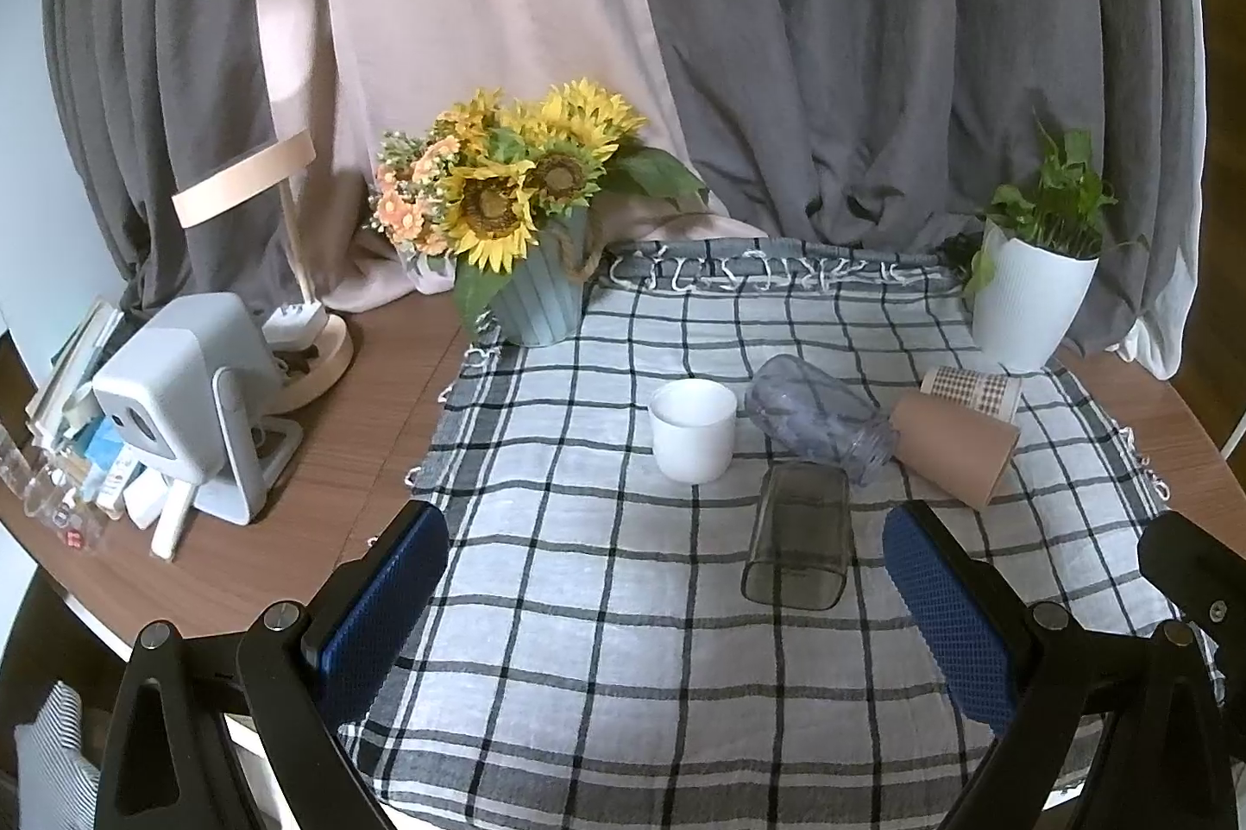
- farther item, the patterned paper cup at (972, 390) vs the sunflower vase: sunflower vase
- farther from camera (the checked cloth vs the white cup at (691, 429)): white cup
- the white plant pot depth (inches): 18
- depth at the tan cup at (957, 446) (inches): 14
